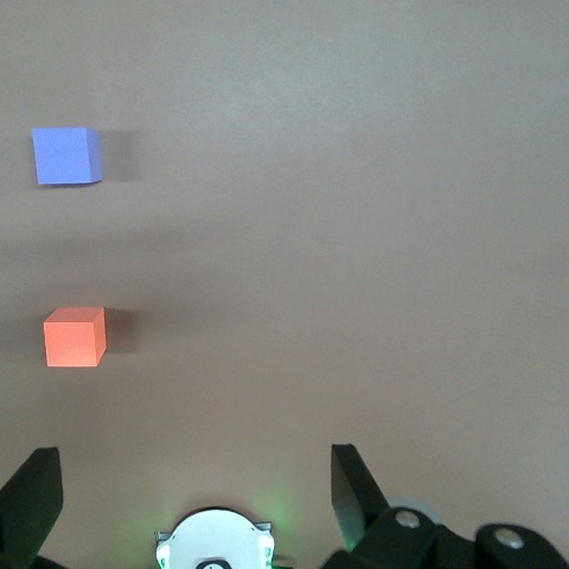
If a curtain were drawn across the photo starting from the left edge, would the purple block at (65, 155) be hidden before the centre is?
yes
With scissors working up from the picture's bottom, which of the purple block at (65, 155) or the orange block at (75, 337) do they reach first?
the orange block
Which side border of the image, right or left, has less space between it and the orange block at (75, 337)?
left
